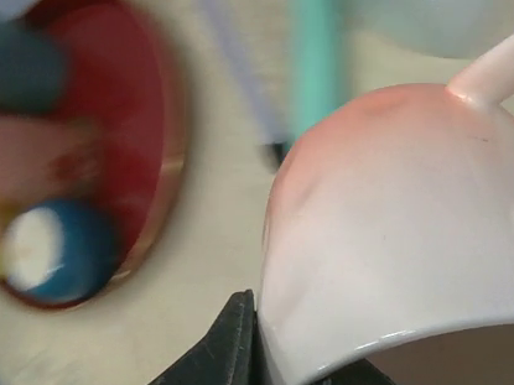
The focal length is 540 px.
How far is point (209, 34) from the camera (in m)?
0.43
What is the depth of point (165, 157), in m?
0.41
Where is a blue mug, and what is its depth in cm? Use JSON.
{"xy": [61, 256], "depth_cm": 41.0}
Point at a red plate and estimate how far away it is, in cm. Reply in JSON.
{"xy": [123, 95], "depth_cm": 46.7}
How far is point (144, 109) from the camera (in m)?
0.45
